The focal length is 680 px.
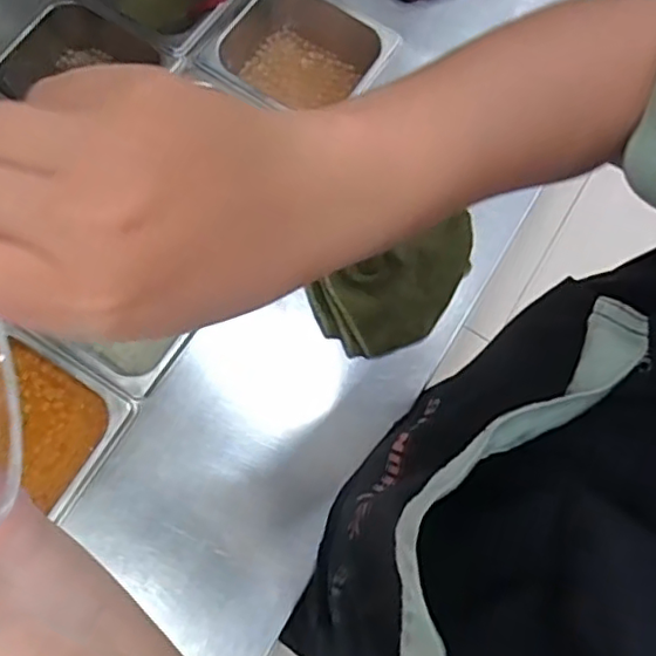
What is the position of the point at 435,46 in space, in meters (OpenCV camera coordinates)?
(0.116, -0.308, 0.738)

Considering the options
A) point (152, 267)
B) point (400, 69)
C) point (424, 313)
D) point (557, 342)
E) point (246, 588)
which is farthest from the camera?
point (400, 69)

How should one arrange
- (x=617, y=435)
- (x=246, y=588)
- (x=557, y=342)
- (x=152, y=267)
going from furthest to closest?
(x=246, y=588) > (x=557, y=342) > (x=617, y=435) > (x=152, y=267)

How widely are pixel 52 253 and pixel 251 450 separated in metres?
0.48

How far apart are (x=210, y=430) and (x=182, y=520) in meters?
0.08

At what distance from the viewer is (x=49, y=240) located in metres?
0.16

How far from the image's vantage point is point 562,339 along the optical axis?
0.925ft

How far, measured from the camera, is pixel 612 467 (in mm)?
246

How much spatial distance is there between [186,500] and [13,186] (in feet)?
1.56

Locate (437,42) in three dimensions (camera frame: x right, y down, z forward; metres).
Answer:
(0.118, -0.310, 0.735)

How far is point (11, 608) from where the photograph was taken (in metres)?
0.20

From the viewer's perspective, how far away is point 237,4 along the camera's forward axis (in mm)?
712

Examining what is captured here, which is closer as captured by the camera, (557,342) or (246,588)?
(557,342)

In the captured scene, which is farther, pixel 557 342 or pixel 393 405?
pixel 393 405

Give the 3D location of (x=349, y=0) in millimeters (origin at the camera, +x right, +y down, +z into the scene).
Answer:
(24, -363, 739)

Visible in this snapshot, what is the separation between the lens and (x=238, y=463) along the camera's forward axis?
61.7cm

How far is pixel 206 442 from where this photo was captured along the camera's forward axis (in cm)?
61.4

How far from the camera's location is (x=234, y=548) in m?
0.60

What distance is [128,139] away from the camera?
167 millimetres

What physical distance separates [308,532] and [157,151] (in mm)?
498

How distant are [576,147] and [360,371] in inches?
14.88

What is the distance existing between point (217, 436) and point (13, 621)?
1.363ft

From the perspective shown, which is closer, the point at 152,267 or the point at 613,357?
the point at 152,267
